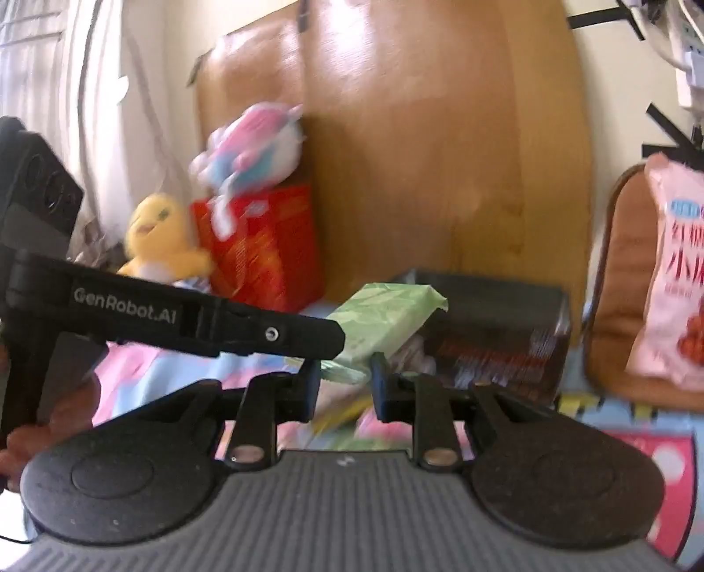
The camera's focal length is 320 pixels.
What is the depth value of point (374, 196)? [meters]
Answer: roughly 0.464 m
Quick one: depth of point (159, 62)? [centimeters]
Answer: roughly 61.8 cm
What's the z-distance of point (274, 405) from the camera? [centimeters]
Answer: roughly 7.9 cm
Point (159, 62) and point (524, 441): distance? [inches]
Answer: roughly 38.9 in
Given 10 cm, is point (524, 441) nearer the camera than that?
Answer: yes
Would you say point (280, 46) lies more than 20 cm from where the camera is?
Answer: yes
